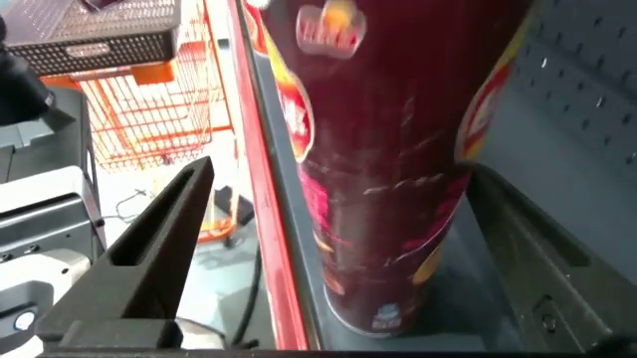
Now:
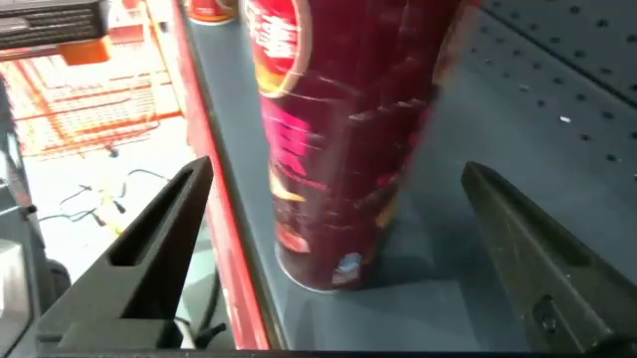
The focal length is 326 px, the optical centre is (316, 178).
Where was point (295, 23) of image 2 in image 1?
moved
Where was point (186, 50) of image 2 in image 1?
[249, 81]
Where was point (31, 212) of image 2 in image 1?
[100, 225]
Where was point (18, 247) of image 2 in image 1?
[86, 259]
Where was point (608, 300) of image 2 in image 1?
on the gripper
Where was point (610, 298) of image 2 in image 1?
on the gripper
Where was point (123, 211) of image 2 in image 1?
hidden
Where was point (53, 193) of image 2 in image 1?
[111, 195]
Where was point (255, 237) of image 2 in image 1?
[311, 284]
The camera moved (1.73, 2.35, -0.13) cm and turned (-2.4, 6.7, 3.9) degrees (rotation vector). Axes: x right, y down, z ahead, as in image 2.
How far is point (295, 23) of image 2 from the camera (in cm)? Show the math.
Same point in image 1: it moved, so can't triangulate
Depth by eye: about 8.4 cm
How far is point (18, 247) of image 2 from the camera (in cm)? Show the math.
Same point in image 1: (86, 259)
Lens distortion: small
Corrected for the turn = (86, 259) rotated by (2.4, -6.7, -3.9) degrees = (33, 270)
Shift in y = 270 - 247 = 23 px
Pixels from centre = 270 - 178 = 92 px
Depth = (focal length * move down - pixels from centre * move ahead) / shift = (326 * 2.35 - 92 * (-0.13)) / 23 = (766.1 - (-11.96)) / 23 = 778.06 / 23 = 33.8 cm
